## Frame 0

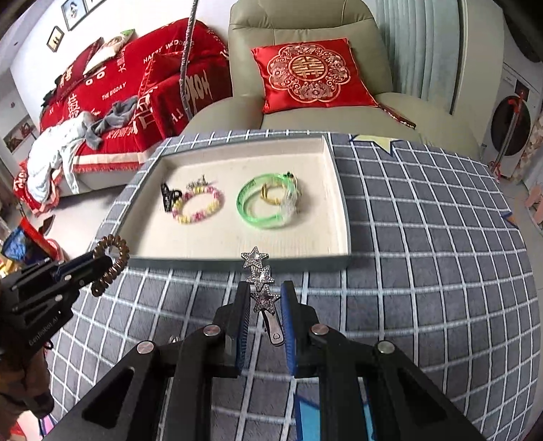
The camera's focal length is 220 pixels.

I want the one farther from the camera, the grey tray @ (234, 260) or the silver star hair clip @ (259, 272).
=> grey tray
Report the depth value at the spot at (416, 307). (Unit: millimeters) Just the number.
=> 175
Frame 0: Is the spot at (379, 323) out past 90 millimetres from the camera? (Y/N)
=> Y.
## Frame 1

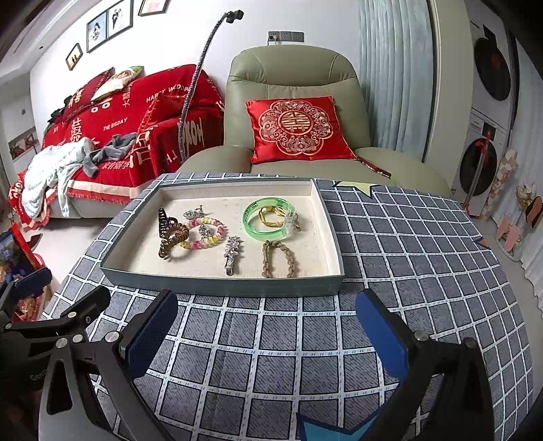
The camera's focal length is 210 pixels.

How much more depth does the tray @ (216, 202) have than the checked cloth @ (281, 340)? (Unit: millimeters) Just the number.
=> 186
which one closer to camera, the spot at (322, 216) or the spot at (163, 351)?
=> spot at (163, 351)
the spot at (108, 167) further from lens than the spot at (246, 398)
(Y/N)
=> Y.
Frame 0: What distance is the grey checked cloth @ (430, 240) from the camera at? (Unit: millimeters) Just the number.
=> 220
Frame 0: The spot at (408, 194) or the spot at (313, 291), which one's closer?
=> spot at (313, 291)
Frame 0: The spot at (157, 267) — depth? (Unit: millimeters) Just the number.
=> 236
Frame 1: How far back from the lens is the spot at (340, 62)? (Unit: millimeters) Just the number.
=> 897
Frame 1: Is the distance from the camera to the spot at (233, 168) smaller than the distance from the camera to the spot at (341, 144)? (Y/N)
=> Y.
